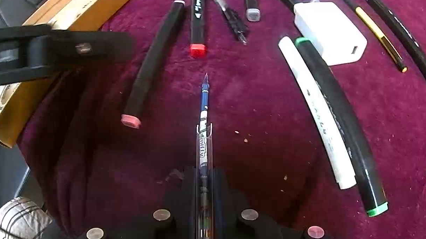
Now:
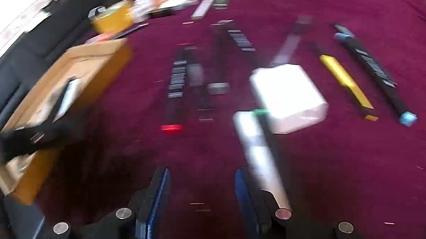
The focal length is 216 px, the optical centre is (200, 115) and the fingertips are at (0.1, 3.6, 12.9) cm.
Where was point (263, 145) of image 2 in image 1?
[312, 71]
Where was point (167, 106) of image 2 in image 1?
[191, 29]
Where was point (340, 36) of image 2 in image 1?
out of view
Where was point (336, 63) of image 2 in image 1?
[366, 15]
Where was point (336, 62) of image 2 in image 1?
[366, 14]
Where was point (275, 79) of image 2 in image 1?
[318, 12]
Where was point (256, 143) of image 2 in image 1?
[304, 69]
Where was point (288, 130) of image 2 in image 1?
[331, 63]
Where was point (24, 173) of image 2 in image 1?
[4, 108]
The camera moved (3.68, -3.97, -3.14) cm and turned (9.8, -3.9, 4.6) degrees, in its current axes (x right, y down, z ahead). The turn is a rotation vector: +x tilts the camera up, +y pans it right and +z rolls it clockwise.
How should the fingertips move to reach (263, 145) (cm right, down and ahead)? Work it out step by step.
Match in image 1: (312, 71)
Lens distortion: too large to triangulate
Depth ≈ 17.3 cm
Right of the camera ≈ 5.2 cm
Down from the camera ≈ 2.4 cm
From the fingertips = (right, down, depth) − fingertips = (5.2, 2.4, 17.3) − (0.1, 3.6, 12.9) = (5.1, -1.2, 4.4) cm
Between the fingers? no
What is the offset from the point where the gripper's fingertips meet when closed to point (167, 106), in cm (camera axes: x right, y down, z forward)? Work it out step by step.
Match in image 1: (191, 29)
Lens distortion: too large to triangulate
Depth ≈ 25.0 cm
Right of the camera = (x − centre x) × depth / focal length = (167 − 200) × 25.0 / 216 = -3.8 cm
Down from the camera = (y − centre y) × depth / focal length = (106 − 115) × 25.0 / 216 = -1.0 cm
From the fingertips = (right, down, depth) − fingertips = (-3.8, -1.0, 25.0) − (0.1, 3.6, 12.9) = (-3.9, -4.6, 12.1) cm
Between the fingers? no
